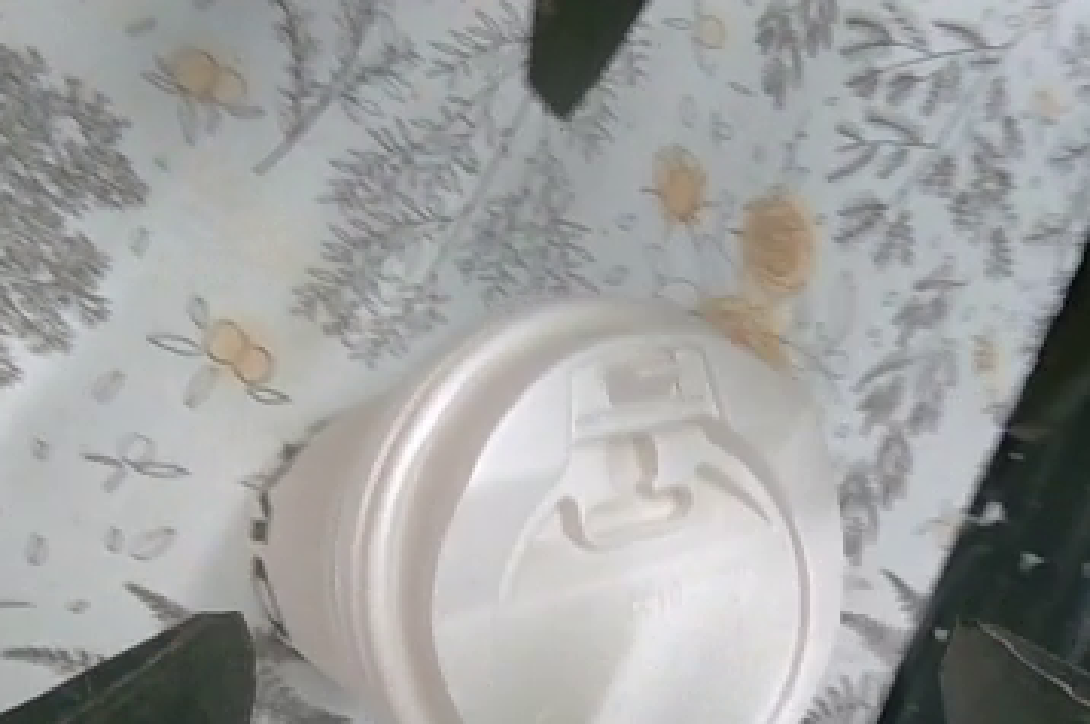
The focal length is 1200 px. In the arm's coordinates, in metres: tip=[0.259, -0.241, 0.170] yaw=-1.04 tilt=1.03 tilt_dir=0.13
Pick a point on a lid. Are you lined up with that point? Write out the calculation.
Lid: at (637, 597)
Where the gripper would land if lowered vertically: (496, 633)
Offset right in the picture ≈ 0.024 m
Offset up in the picture ≈ 0.006 m
Picture right, in the arm's axes = (cos(yaw), sin(yaw)) = (cos(-1.04), sin(-1.04)) = (0.506, -0.862)
Picture up, in the arm's axes = (-sin(yaw), cos(yaw)) = (0.862, 0.506)
Move = offset right * picture right + offset up * picture up = 0.024 * (0.506, -0.862) + 0.006 * (0.862, 0.506) = (0.017, -0.018) m
Target = tip + move = (0.259, -0.241) + (0.017, -0.018) = (0.276, -0.259) m
Length of the move = sqrt(0.017^2 + (-0.018)^2) = 0.025 m
Lined up (within 0.02 m)? 0.025 >= 0.02, so no
